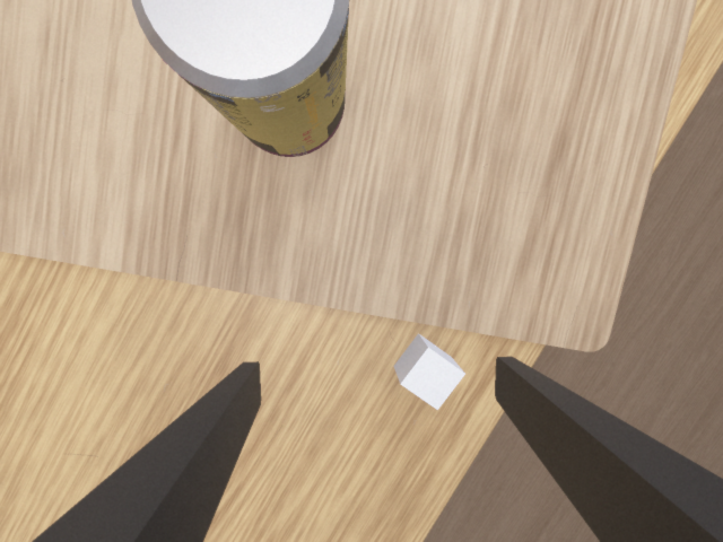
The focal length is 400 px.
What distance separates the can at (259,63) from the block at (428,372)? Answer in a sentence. The distance separating the can at (259,63) and the block at (428,372) is roughly 18.0 cm.
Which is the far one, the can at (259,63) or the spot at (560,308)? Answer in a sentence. Between the spot at (560,308) and the can at (259,63), the one that lies farther from the camera is the spot at (560,308).
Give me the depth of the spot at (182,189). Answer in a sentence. The camera depth at the spot at (182,189) is 24.1 cm.
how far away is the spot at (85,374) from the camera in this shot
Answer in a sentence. The camera is separated from the spot at (85,374) by 25.3 cm.
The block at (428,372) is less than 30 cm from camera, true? yes
